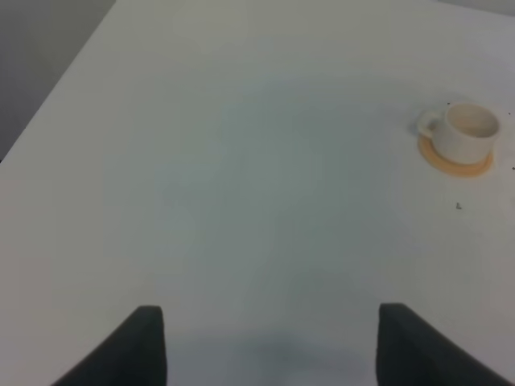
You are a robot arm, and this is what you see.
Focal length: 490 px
Input: Is the gripper going to be short of the round orange coaster at (437, 161) even after moving 190 millimetres in the direction it points? True or false?
Output: true
Input: Along the approach direction, how far must the gripper still advance to reach the small white cylindrical teacup at (463, 132), in millimeters?
Output: around 370 millimetres
Input: Which direction and how far sideways to align the fingertips with the round orange coaster at (437, 161), in millimeters?
Output: 172 millimetres right
Input: From the wrist camera, does the small white cylindrical teacup at (463, 132) show up left or right of the gripper?
Output: right
